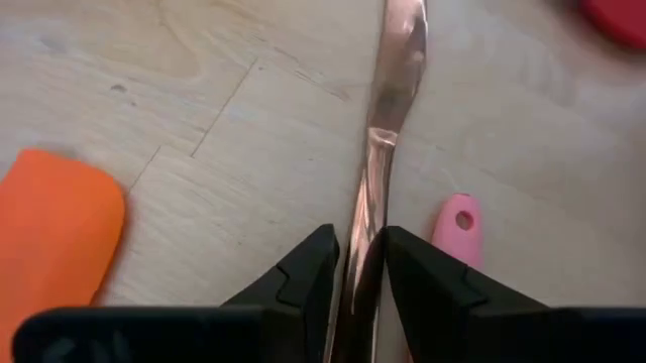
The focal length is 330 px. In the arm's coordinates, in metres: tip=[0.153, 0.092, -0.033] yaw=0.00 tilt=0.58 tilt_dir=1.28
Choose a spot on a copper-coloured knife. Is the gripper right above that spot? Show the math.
Copper-coloured knife: pixel (382, 131)
Where the gripper would land: (357, 238)
Gap right in the picture ≈ 0.007 m
Gap up in the picture ≈ 0.035 m
Picture right, in the arm's axes = (cos(yaw), sin(yaw)) = (cos(0.00), sin(0.00)) = (1.000, 0.000)
Picture up, in the arm's axes = (-sin(yaw), cos(yaw)) = (0.000, 1.000)
Move = gap right * picture right + gap up * picture up = 0.007 * (1.000, 0.000) + 0.035 * (0.000, 1.000) = (0.007, 0.035) m
New position = tip + move = (0.153, 0.092) + (0.007, 0.035) = (0.160, 0.127) m
Distance to move = sqrt(0.007^2 + 0.035^2) = 0.036 m
Lined up (within 0.02 m)? 0.036 >= 0.02, so no
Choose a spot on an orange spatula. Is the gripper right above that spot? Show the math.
Orange spatula: pixel (56, 227)
Where the gripper would land: (357, 238)
Gap right in the picture ≈ -0.086 m
Gap up in the picture ≈ 0.002 m
Picture right, in the arm's axes = (cos(yaw), sin(yaw)) = (cos(0.00), sin(0.00)) = (1.000, 0.000)
Picture up, in the arm's axes = (-sin(yaw), cos(yaw)) = (0.000, 1.000)
Move = gap right * picture right + gap up * picture up = -0.086 * (1.000, 0.000) + 0.002 * (0.000, 1.000) = (-0.086, 0.002) m
New position = tip + move = (0.153, 0.092) + (-0.086, 0.002) = (0.067, 0.094) m
Distance to move = sqrt((-0.086)^2 + 0.002^2) = 0.086 m
Lined up (within 0.02 m)? 0.086 >= 0.02, so no
